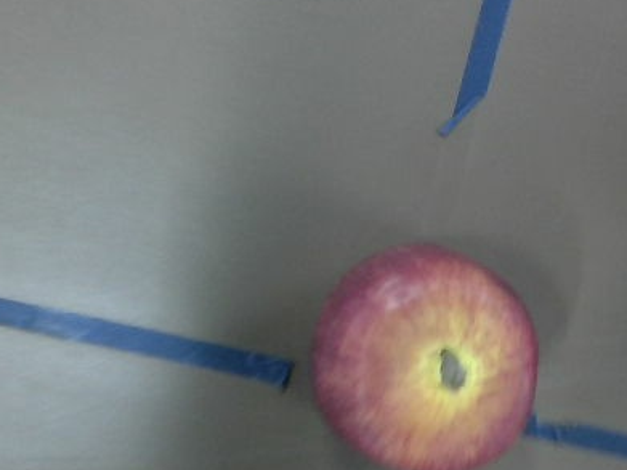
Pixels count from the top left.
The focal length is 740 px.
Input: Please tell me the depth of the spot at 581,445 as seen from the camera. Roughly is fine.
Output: 27 centimetres, roughly.
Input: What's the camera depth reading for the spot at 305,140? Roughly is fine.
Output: Maybe 27 centimetres.
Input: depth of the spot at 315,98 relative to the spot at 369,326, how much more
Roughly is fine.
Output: My estimate is 6 centimetres.
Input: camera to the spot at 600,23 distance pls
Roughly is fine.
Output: Depth: 26 centimetres.
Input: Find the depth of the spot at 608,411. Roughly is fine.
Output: Looks like 27 centimetres.
